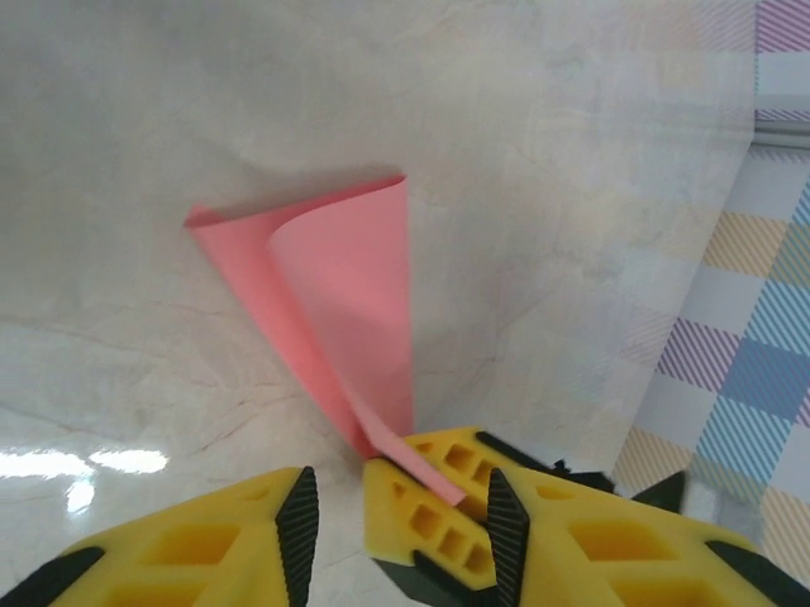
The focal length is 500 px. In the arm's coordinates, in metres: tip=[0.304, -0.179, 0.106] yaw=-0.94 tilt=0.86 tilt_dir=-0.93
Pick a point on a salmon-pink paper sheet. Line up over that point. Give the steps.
Salmon-pink paper sheet: pixel (317, 268)
Where the gripper would land: (174, 344)
Offset right in the image ~ 0.053 m
Offset up in the image ~ 0.008 m
Image right, in the arm's axes = (cos(yaw), sin(yaw)) = (cos(-0.94), sin(-0.94)) = (0.590, -0.808)
Image up, in the arm's axes = (-sin(yaw), cos(yaw)) = (0.808, 0.590)
Move = offset right * image right + offset up * image up = 0.053 * (0.590, -0.808) + 0.008 * (0.808, 0.590) = (0.038, -0.038) m
New position = tip + move = (0.304, -0.179) + (0.038, -0.038) = (0.342, -0.217) m
Length of the move = sqrt(0.038**2 + (-0.038)**2) = 0.054 m
Lined up before moving (within 0.02 m)? 0.054 >= 0.02, so no
